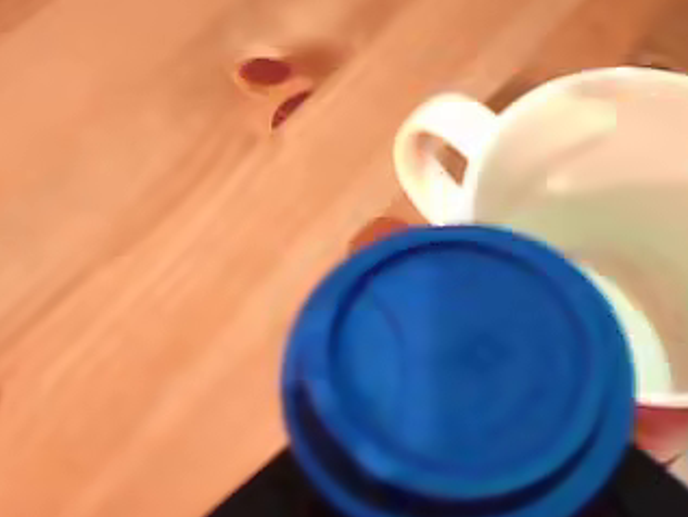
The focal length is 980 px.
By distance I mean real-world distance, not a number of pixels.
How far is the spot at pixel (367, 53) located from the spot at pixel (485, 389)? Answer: 25.3 centimetres
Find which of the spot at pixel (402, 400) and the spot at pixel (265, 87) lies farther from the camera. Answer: the spot at pixel (265, 87)
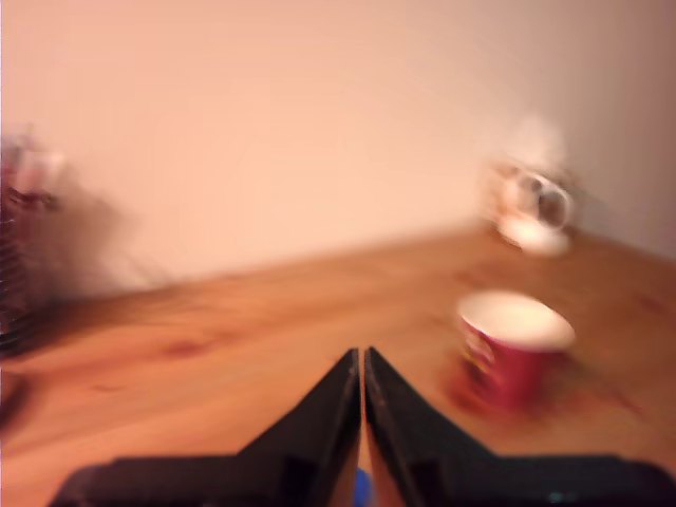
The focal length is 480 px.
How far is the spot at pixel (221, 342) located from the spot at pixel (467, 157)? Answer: 56.5 centimetres
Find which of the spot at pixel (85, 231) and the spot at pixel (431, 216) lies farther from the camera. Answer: the spot at pixel (431, 216)
